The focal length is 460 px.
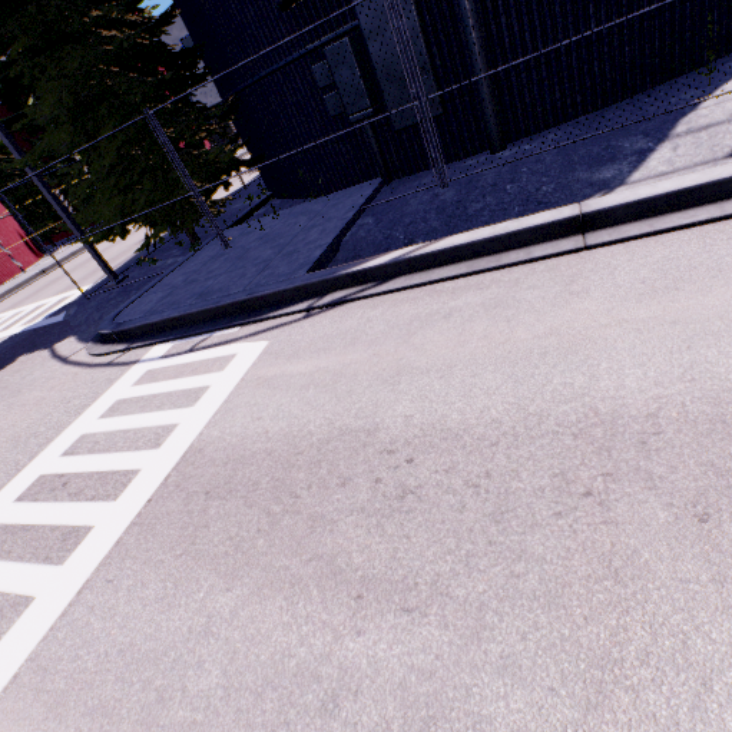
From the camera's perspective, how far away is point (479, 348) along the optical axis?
171 inches

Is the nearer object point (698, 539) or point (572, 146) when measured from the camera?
point (698, 539)

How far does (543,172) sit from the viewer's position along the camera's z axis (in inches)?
298

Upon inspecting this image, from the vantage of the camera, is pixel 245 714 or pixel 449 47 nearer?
pixel 245 714

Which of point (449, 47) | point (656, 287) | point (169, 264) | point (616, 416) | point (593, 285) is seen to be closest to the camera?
point (616, 416)

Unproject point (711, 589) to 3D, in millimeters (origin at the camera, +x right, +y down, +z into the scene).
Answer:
(1633, 1058, 2043)

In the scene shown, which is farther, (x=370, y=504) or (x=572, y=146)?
(x=572, y=146)

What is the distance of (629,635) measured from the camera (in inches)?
79.9

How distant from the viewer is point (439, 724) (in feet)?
6.73

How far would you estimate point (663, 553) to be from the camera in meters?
2.25

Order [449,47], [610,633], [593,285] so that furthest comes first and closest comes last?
[449,47] → [593,285] → [610,633]

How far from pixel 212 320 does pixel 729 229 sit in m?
7.07

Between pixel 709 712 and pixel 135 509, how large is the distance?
4492 millimetres

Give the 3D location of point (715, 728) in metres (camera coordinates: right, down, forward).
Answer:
(1.37, 1.42, 1.67)

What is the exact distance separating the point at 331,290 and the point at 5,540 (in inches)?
190

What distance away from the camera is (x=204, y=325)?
783cm

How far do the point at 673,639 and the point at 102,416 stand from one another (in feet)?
22.6

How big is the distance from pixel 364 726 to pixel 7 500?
548 cm

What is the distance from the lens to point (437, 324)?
198 inches

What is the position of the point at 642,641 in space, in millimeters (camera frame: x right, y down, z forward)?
(1272, 1267, 1991)

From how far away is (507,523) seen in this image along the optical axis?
2.74 metres

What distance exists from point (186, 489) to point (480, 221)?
5.97m

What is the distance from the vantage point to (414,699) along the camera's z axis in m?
2.17
